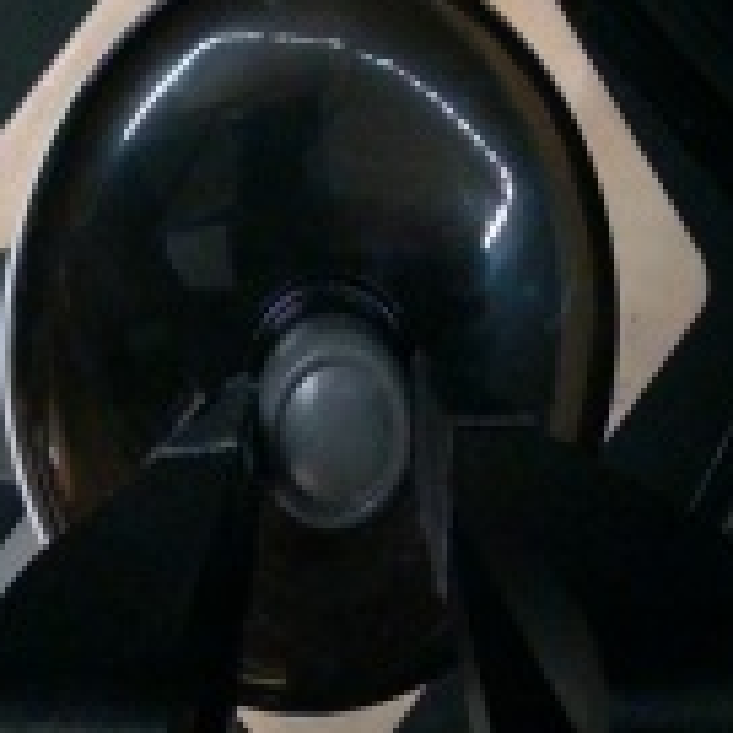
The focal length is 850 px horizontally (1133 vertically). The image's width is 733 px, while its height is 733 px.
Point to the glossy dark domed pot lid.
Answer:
(315,218)

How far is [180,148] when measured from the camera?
140 millimetres

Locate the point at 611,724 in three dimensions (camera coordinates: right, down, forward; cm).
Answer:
(2.1, 2.3, 7.5)

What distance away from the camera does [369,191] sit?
145 mm

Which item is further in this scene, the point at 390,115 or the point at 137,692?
the point at 390,115

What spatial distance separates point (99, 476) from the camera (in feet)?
0.485

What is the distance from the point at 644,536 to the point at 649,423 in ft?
1.239

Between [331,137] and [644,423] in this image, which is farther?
[644,423]

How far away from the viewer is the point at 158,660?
7.7cm

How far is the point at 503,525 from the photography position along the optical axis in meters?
0.097

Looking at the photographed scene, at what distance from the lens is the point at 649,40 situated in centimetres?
38.5

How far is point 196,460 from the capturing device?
110 mm

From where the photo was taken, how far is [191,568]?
90 mm

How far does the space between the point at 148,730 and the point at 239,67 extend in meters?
0.091

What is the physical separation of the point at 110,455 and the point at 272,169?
47mm

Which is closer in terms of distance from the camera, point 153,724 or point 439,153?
point 153,724

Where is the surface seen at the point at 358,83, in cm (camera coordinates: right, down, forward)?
(-0.1, -3.6, 14.2)

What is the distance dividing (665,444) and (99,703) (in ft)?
1.386
